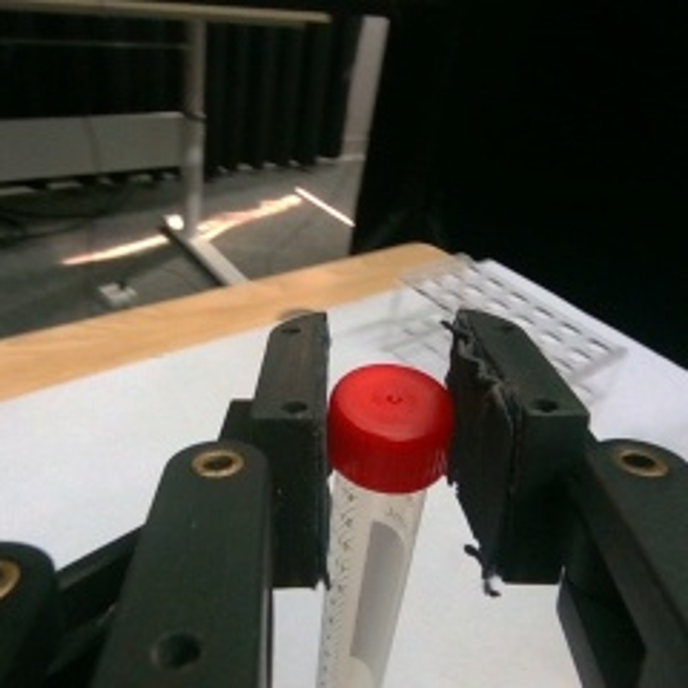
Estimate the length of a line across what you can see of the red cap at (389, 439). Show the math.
Real size ≈ 2.0 cm
Opposite edges: (389, 365), (389, 491)
Size in pixels = 491 − 365 = 126 px
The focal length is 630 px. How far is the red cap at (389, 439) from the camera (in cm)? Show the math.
Depth = focal length × real size ÷ size in pixels = 630 × 2.0 ÷ 126 = 10.0 cm
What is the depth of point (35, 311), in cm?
153.3
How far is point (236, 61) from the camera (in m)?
2.22
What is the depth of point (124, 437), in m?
0.39
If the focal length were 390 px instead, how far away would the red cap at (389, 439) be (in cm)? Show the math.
Depth = focal length × real size ÷ size in pixels = 390 × 2.0 ÷ 126 = 6.2 cm
